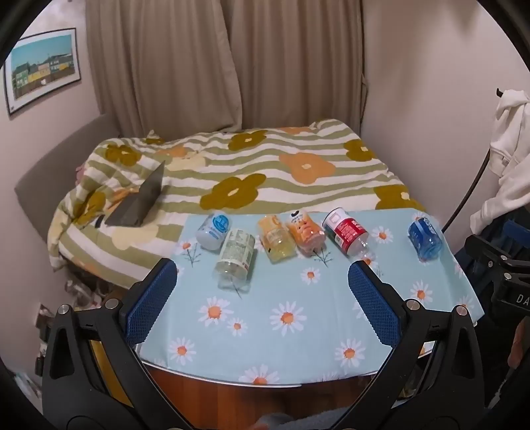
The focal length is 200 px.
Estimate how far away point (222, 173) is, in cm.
104.9
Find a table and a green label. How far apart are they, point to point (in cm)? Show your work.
Table: pixel (297, 364), depth ≈ 24.6 cm
Green label: pixel (235, 256), depth ≈ 35.9 cm
Offset across the image ≈ 19.2 cm
Depth offset = 35.9 − 24.6 = 11.3 cm
Distance = √(offset across the image² + depth offset²) = √(19.2² + 11.3²) = 22.3 cm
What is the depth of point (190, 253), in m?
0.436
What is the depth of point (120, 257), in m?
0.691
